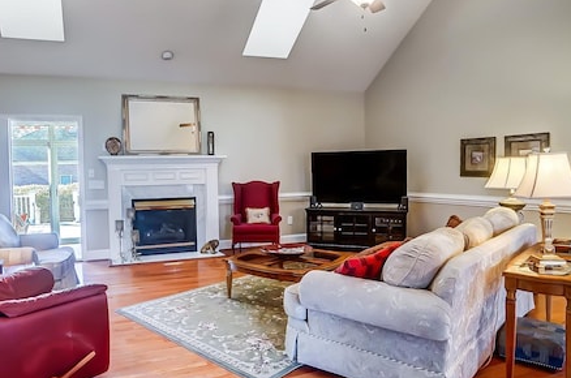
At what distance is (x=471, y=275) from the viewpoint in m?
2.49

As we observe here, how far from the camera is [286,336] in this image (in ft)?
10.1

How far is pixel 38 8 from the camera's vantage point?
5.02m

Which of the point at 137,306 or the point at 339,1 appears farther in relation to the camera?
the point at 339,1

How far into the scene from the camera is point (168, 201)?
6.34 m

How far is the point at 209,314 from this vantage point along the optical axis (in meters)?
3.81

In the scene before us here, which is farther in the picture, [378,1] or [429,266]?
[378,1]

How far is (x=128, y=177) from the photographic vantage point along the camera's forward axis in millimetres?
6021

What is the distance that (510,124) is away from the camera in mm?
5545

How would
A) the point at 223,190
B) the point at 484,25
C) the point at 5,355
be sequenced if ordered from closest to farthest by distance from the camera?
the point at 5,355
the point at 484,25
the point at 223,190

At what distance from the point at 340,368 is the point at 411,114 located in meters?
5.09

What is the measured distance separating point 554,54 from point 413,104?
82.2 inches

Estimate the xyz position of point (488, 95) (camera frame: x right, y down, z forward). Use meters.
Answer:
(2.54, -1.18, 5.80)

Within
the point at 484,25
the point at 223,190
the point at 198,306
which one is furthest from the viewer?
the point at 223,190

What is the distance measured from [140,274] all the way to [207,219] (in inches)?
60.4

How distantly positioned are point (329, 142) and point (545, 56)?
336 centimetres

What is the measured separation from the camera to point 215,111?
6.74 metres

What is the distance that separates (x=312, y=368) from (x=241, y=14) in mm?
4527

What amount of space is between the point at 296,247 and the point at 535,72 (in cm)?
341

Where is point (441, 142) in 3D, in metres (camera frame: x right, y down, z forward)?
(2.21, -0.66, 6.51)

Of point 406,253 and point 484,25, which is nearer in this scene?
point 406,253

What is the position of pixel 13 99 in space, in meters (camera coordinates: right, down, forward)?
(-3.67, -1.21, 5.48)

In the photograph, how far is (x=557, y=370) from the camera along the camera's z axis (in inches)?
117
